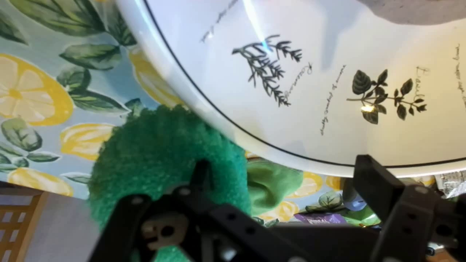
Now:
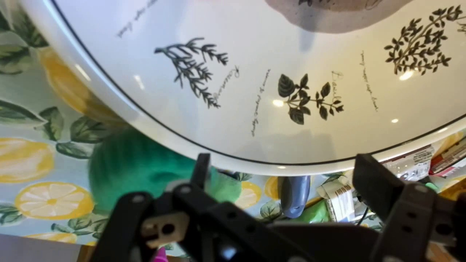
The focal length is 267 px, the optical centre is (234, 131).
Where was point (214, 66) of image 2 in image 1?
[287, 63]
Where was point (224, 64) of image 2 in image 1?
[297, 60]
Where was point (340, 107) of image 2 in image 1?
[423, 106]
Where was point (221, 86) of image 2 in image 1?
[292, 84]
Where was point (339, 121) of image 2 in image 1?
[419, 121]
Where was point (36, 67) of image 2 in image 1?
[124, 63]
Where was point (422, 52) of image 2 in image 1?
out of view
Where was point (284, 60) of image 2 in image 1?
[363, 56]
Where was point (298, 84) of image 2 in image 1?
[375, 81]
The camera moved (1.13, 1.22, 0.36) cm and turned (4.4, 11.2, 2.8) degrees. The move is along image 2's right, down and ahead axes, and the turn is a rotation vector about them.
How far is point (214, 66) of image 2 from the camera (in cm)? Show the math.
In image 1: (287, 63)
Lens distortion: small
Without the rotation = (287, 63) rotated by (-4.4, -11.2, -2.8) degrees = (231, 84)
Parallax in y = 84 − 66 = 18 px
Pixels from centre = 84 − 131 = -47 px
Depth = (focal length × move down − pixels from centre × move ahead) / parallax = (267 × 1.22 − (-47) × 0.36) / 18 = (325.74 − (-16.92)) / 18 = 342.66 / 18 = 19.0 cm
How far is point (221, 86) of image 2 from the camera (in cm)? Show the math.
In image 1: (292, 84)
Lens distortion: small
Without the rotation = (292, 84) rotated by (-4.4, -11.2, -2.8) degrees = (237, 104)
Parallax in y = 104 − 86 = 18 px
Pixels from centre = 104 − 131 = -27 px
Depth = (focal length × move down − pixels from centre × move ahead) / parallax = (267 × 1.22 − (-27) × 0.36) / 18 = (325.74 − (-9.72)) / 18 = 335.46 / 18 = 18.6 cm
